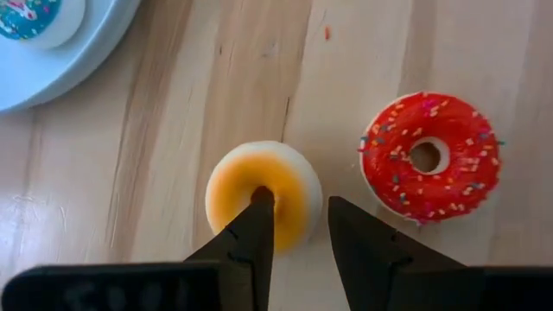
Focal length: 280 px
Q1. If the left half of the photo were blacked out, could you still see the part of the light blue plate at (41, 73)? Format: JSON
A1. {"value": "no"}

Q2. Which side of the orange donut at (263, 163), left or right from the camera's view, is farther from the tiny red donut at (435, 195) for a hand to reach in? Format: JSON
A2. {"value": "left"}

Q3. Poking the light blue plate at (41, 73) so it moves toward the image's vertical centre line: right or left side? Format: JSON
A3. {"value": "left"}

